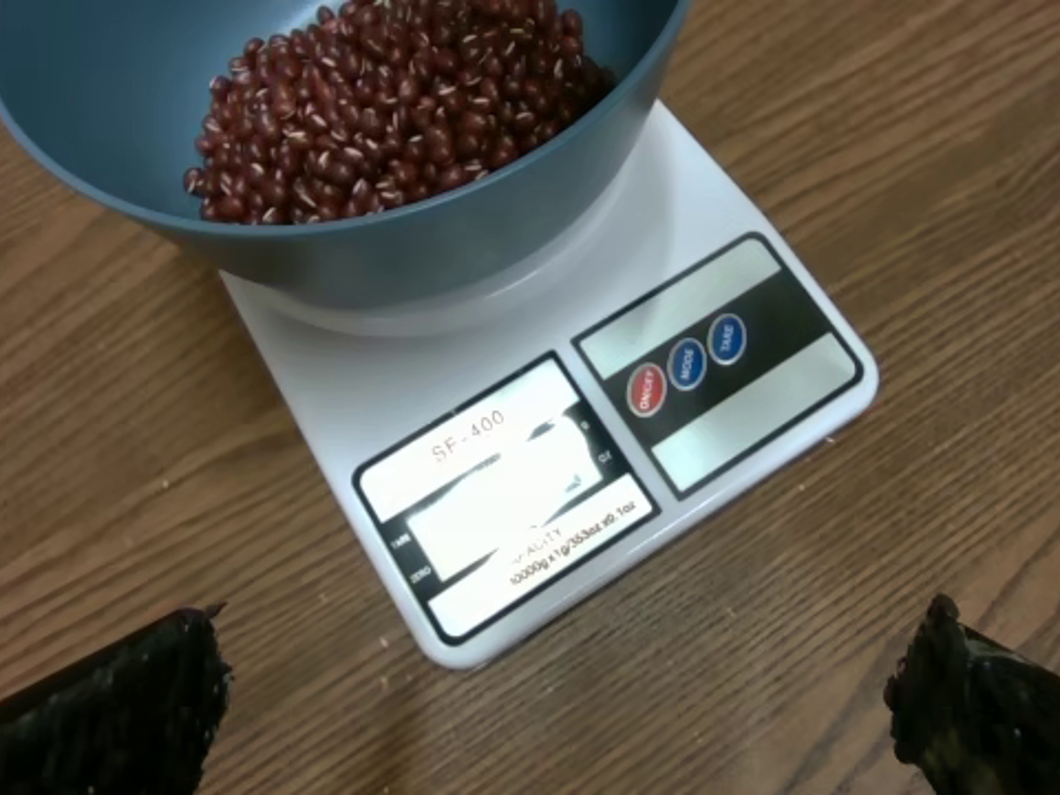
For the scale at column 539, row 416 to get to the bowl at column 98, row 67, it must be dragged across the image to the left.
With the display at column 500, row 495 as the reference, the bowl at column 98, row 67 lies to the left in the picture.
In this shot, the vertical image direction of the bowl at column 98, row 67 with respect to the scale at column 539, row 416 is up.
